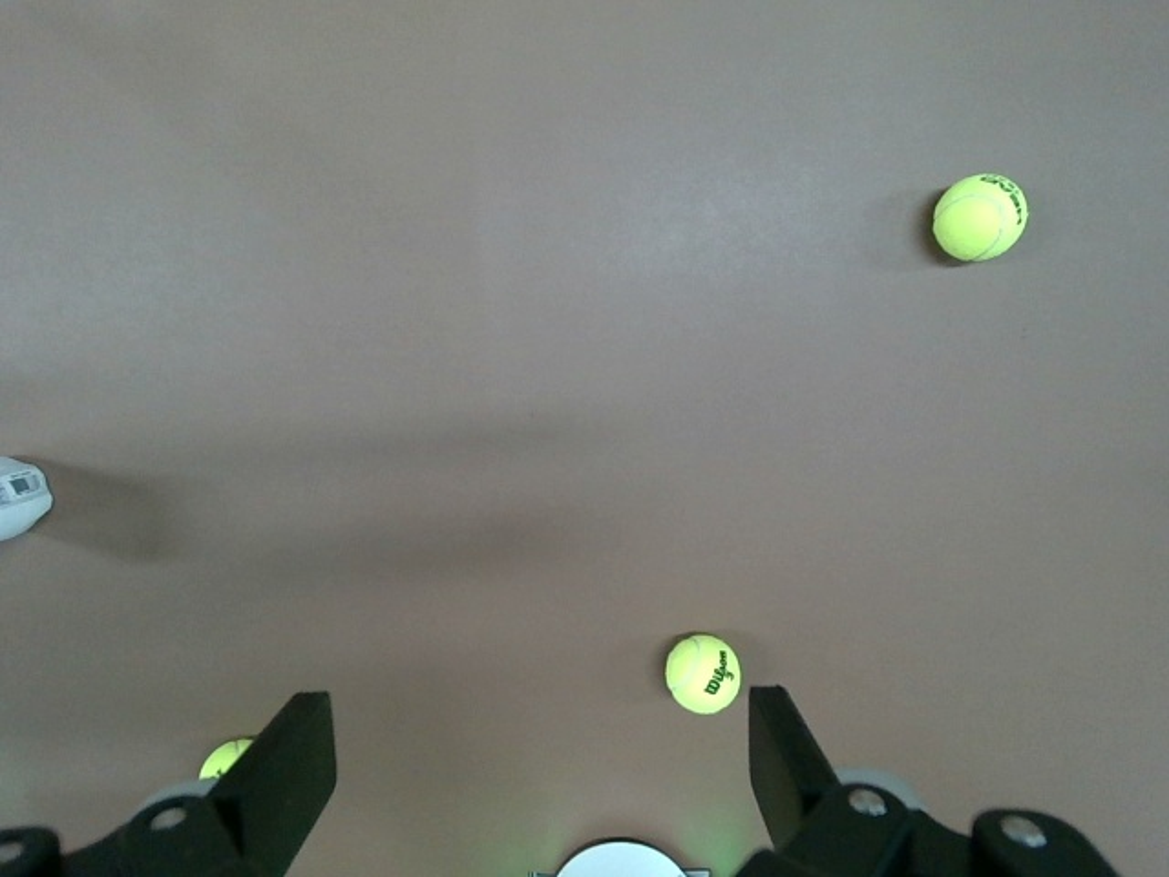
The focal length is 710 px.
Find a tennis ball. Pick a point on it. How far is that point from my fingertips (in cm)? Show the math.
Where the fingertips would meet: at (542, 698), depth ~ 16.4 cm
Tennis ball: at (979, 214), depth ~ 55.2 cm
Forward = object depth - fingertip depth = 55.2 - 16.4 = 38.8 cm
Right of the fingertips ~ 31.9 cm
Down from the fingertips ~ -23.8 cm
Total distance = sqrt(forward**2 + right**2 + down**2) = sqrt(38.8**2 + 31.9**2 + (-23.8)**2) = 55.6 cm
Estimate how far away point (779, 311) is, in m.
0.614
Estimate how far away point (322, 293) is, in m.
0.620
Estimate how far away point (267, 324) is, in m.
0.627
